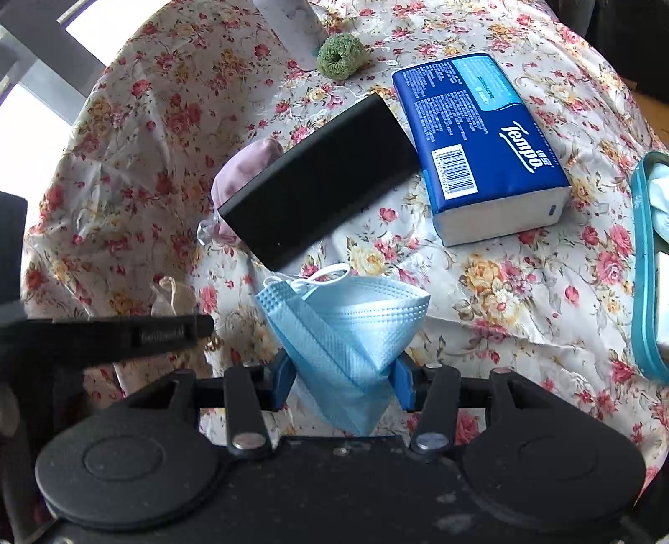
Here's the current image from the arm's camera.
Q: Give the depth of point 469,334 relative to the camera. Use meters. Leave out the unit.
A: 0.204
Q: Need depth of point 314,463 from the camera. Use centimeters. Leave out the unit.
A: 5.2
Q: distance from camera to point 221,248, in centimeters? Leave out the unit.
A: 32.2
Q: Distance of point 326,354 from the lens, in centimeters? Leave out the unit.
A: 11.7
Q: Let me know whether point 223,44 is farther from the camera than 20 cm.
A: Yes.
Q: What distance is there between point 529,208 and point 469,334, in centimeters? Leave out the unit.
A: 9.7
